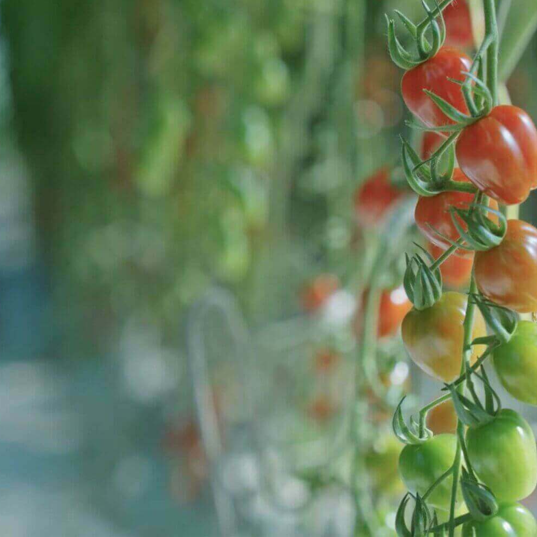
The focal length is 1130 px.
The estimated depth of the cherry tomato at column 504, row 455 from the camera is 44.1 centimeters.
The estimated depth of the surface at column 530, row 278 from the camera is 44.0 centimeters.
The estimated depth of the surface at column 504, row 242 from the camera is 44.3 centimeters.
